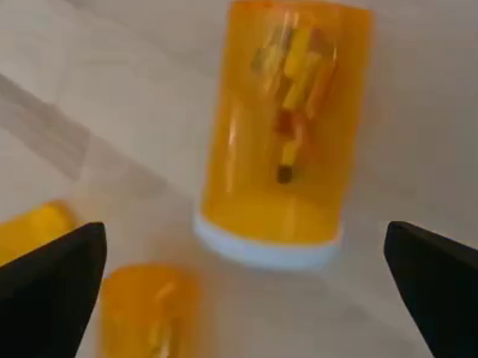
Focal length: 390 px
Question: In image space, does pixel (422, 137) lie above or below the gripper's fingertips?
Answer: Above

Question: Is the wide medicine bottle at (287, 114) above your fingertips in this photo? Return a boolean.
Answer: True

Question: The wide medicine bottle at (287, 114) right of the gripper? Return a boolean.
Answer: True

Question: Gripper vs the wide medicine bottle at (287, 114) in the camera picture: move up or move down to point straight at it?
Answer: up

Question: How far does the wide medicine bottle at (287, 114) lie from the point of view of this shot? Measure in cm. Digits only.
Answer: 11.6

